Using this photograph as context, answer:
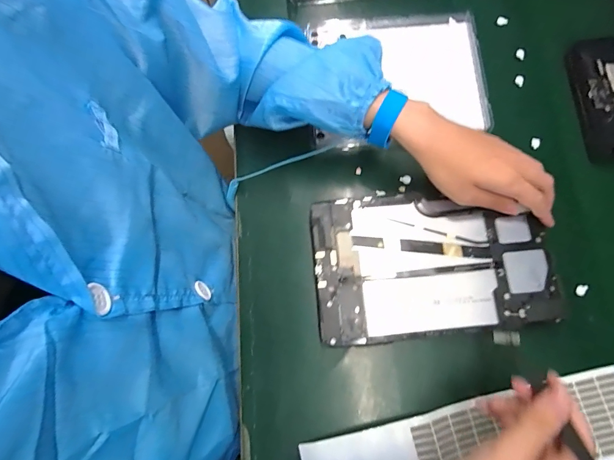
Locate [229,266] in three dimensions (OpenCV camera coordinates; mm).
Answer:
(-85, 40, 403)

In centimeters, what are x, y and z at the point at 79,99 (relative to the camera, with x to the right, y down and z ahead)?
(-15.1, -8.7, 24.8)

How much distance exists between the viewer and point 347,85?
1.081 feet

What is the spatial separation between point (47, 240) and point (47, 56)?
12.6 centimetres

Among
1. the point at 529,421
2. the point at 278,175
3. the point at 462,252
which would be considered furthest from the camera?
the point at 278,175

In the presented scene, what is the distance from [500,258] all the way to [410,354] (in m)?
0.14

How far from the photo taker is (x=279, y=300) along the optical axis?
1.335 feet

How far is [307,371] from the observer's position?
0.38 m

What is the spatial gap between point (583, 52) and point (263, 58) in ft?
1.23

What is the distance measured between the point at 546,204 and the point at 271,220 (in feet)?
0.96

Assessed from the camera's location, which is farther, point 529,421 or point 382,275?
point 382,275

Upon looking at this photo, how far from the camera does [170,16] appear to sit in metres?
0.30

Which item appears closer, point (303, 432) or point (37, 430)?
point (37, 430)

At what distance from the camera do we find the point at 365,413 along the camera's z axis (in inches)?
14.17

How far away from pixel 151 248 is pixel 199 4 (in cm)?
22.3

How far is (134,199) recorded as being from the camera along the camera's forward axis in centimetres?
26.6

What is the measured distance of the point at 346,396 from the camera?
1.203 ft

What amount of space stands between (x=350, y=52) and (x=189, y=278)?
0.25 meters

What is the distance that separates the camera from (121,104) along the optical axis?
11.12 inches

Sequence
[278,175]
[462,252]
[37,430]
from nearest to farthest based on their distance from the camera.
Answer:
[37,430] → [462,252] → [278,175]

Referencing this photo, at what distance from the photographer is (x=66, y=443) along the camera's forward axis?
201 mm

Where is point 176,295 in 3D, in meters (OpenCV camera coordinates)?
(-0.106, 0.053, 0.300)

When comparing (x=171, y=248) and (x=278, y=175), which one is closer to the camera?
(x=171, y=248)
